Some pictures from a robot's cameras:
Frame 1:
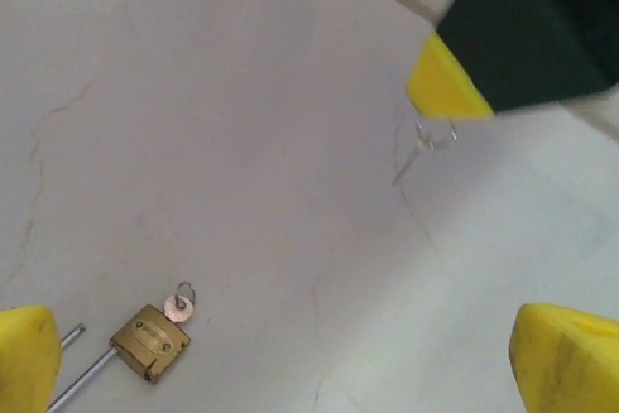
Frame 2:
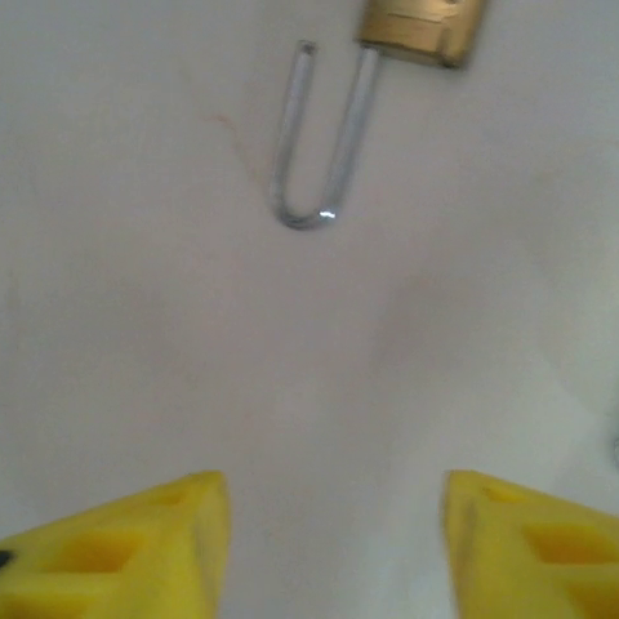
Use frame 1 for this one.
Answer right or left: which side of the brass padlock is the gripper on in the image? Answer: Right.
